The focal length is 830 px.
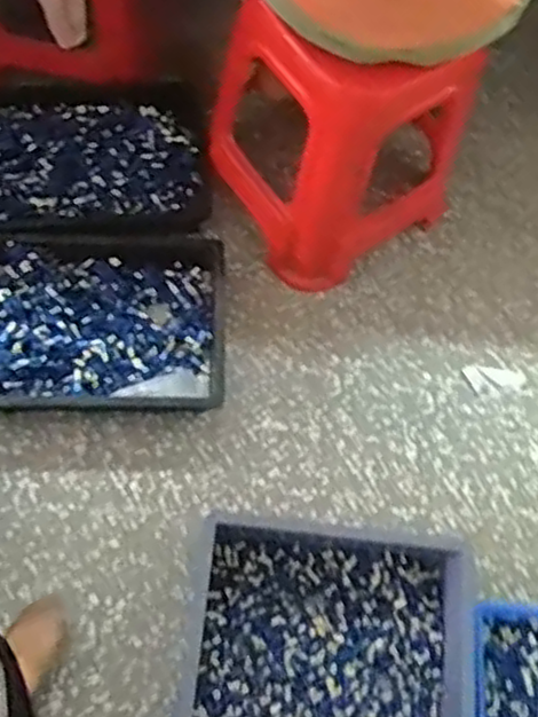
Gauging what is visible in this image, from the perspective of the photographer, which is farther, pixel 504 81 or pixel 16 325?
pixel 504 81

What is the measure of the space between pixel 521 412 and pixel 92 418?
0.738m

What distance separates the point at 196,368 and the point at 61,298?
0.843ft

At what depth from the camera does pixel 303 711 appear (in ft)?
4.032

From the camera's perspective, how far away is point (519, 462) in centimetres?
142.8

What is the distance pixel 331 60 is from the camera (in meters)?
1.181

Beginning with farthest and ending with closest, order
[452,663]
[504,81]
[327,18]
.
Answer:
[504,81] > [452,663] > [327,18]

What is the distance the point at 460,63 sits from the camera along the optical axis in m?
1.179

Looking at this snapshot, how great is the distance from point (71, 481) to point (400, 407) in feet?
1.841

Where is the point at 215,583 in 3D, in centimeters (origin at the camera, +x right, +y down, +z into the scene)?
(-8.0, 33.8, 128.4)

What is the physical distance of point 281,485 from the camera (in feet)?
4.552

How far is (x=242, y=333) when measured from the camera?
1458mm

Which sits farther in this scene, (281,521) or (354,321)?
(354,321)

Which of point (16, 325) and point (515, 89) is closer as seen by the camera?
point (16, 325)

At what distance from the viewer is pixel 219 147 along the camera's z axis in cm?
137.9

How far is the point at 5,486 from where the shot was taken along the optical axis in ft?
4.392

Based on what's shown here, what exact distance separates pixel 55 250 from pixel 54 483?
0.395m

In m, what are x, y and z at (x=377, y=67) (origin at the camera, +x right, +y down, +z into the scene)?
(0.157, -0.423, 1.168)

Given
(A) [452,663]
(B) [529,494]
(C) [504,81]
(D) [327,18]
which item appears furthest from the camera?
(C) [504,81]

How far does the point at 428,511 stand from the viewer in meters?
1.381

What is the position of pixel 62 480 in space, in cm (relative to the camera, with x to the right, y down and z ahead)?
(-32.7, 19.1, 134.3)

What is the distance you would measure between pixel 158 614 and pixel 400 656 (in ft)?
1.205

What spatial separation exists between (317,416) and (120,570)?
40.3 centimetres
